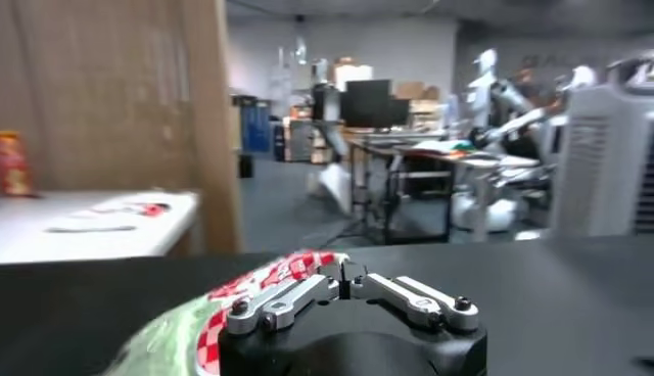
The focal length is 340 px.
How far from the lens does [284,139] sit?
22.454 feet

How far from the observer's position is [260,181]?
16.225 feet

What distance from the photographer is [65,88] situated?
1.19 meters

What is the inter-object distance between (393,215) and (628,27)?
6908 mm

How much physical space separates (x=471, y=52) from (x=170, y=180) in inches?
274.06

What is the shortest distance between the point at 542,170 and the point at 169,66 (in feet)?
5.89

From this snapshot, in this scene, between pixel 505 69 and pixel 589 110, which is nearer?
pixel 589 110

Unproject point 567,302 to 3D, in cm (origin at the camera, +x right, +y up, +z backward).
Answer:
(35.0, -16.6, -48.5)

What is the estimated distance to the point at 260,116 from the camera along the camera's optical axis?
23.899ft

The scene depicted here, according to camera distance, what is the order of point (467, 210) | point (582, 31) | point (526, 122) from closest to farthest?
point (526, 122)
point (467, 210)
point (582, 31)

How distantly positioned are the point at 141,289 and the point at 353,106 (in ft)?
6.58

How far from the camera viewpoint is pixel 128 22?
1208mm

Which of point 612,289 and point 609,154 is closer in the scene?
point 612,289

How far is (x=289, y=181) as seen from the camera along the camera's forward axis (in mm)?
4935

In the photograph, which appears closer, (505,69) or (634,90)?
(634,90)

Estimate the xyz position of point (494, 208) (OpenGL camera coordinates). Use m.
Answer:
(1.443, -0.171, -2.894)

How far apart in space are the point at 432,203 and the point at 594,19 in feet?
19.32

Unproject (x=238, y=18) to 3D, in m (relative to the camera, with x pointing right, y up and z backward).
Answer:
(-1.801, 3.451, -6.777)

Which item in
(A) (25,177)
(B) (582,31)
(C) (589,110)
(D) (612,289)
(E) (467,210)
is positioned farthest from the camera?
(B) (582,31)

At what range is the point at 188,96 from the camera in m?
1.34

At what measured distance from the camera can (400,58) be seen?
6828 mm

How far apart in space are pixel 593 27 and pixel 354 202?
6.58 m

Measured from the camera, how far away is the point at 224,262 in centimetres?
61.4
